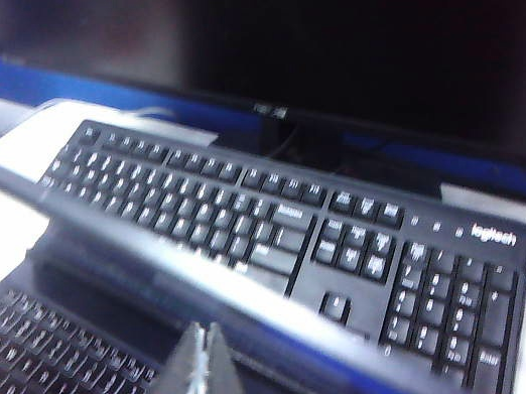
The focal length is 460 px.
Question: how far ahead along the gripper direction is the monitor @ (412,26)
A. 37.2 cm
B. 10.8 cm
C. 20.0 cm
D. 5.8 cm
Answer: C.

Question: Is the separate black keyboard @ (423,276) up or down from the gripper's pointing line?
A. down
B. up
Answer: A.

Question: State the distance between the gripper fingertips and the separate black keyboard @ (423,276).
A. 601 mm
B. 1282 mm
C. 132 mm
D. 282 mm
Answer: D.

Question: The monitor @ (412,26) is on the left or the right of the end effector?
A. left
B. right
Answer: B.

